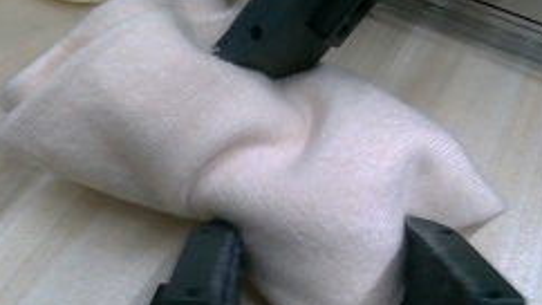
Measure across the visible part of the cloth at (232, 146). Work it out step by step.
Physical span ≈ 7.3 cm
Edge pixels: (64, 40), (401, 253)
Span in pixels = √((401 − 64)² + (253 − 40)²) = 399 px
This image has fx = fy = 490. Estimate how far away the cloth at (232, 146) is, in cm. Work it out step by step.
Depth = focal length × physical span ÷ span in pixels = 490 × 7.3 ÷ 399 = 9.0 cm
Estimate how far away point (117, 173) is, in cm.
9.8
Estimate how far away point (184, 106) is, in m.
0.09
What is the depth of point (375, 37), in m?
0.15
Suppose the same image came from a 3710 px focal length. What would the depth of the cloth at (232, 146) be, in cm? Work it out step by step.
Depth = focal length × physical span ÷ span in pixels = 3710 × 7.3 ÷ 399 = 67.9 cm
